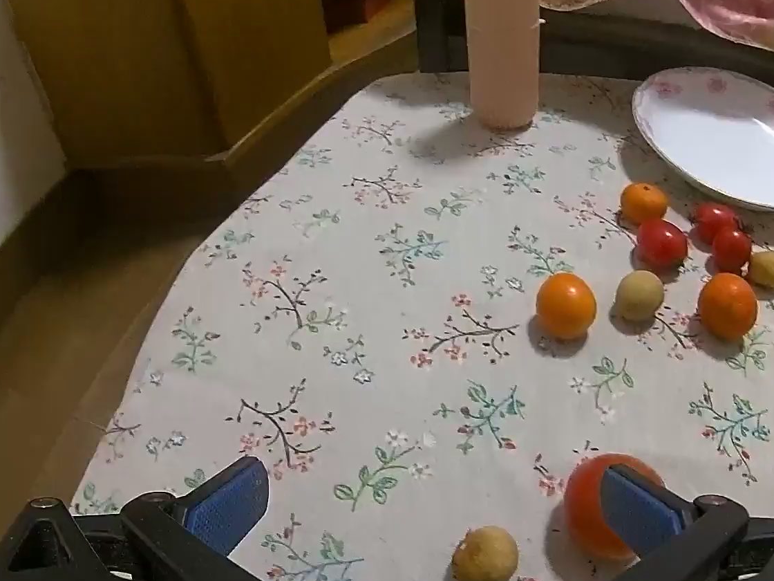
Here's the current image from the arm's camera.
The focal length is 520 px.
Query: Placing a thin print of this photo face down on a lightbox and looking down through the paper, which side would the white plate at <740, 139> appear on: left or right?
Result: Left.
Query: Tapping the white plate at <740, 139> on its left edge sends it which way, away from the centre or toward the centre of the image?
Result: Away from the centre.
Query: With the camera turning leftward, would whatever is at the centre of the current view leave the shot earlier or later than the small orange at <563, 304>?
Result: Later.
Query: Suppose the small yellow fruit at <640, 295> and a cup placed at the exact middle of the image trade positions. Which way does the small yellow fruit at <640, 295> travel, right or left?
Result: Left.
